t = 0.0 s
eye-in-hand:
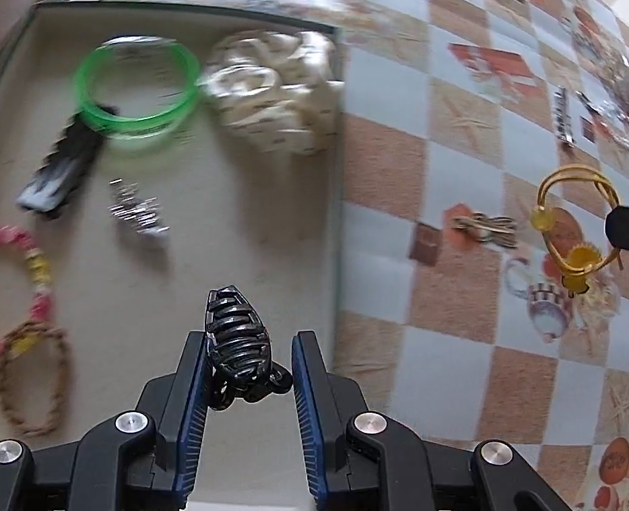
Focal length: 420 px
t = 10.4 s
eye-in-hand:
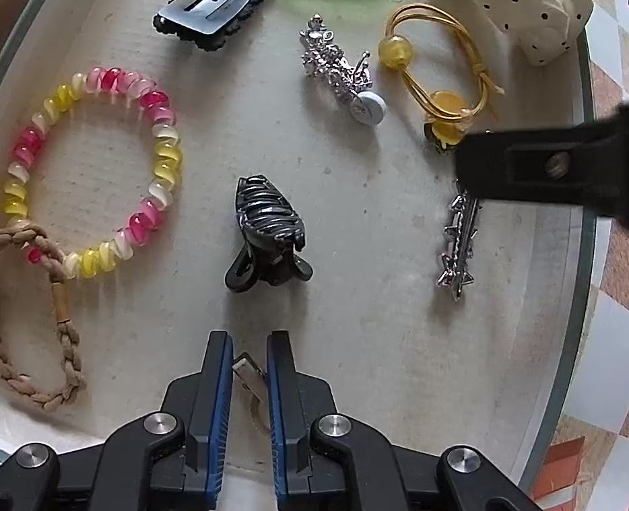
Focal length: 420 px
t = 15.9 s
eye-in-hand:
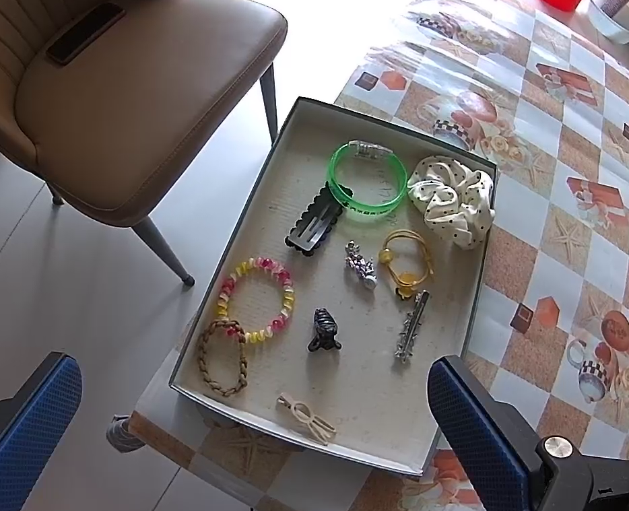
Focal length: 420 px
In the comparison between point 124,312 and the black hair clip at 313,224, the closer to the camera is the black hair clip at 313,224.
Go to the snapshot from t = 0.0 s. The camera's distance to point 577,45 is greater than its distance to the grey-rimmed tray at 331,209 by 0.159 metres.
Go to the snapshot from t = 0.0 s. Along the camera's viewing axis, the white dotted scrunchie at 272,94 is 0.207 metres out.
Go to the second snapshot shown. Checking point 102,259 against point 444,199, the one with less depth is point 102,259.
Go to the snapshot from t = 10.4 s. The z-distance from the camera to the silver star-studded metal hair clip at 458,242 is 0.147 metres.
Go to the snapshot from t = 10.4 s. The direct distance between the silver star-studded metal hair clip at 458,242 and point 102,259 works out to 0.122 metres.
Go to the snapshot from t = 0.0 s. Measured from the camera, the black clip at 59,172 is 0.197 metres away.
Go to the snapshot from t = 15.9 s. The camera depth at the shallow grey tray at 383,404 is 0.330 metres.
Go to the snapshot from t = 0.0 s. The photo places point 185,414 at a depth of 0.079 metres.
